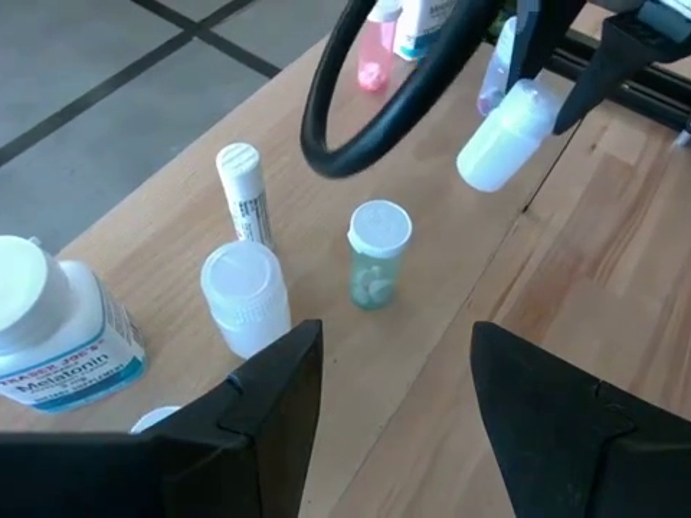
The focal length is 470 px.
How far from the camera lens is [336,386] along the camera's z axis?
22.5 cm

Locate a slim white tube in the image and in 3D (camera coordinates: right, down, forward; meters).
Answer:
(242, 194), at (-0.046, -0.029, 0.211)

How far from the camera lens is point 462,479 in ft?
1.11

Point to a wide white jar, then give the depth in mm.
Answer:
[22,331], 158 mm

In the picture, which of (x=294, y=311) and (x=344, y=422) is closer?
(x=344, y=422)

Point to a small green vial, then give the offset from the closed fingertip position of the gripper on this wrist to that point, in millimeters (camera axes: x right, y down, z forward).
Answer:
[377,255], offset (0, -22, 89)

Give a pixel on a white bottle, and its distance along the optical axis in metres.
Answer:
[246,294], 0.180 metres

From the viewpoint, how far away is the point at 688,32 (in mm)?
207

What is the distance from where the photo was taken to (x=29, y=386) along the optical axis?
0.18 meters

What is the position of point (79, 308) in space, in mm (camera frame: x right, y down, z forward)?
(-99, 19, 176)

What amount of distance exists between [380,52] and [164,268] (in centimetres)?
19.8

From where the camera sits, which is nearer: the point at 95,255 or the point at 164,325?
the point at 164,325

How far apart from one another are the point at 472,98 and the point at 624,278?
0.24 m

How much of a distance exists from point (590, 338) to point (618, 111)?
0.32 metres

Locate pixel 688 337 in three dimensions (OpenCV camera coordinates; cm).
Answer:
(30.8, 7.0, 40.1)

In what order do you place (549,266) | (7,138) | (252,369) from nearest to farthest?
(252,369), (549,266), (7,138)

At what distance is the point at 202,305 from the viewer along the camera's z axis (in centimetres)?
24.5

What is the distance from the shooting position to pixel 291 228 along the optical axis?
0.27 metres

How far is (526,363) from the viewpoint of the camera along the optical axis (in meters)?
0.08

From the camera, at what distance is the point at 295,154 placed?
0.988 ft

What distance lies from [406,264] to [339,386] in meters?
0.08
